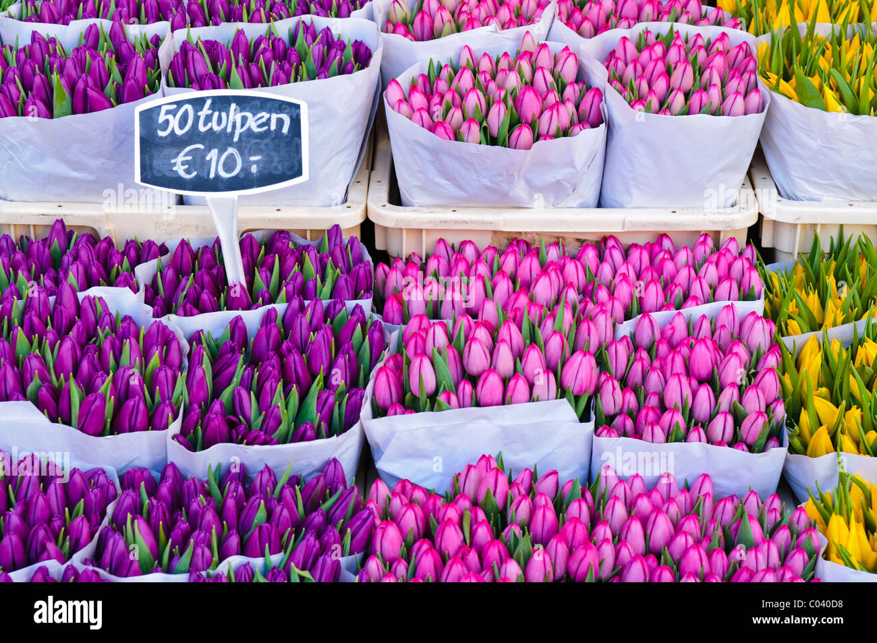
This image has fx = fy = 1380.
> Of the white paper wrapping at (476, 438) and the plastic tray at (535, 222), which lies nearer to the camera?
white paper wrapping
> Distance, the white paper wrapping at (476, 438) to the plastic tray at (535, 222) (feet)?
1.1
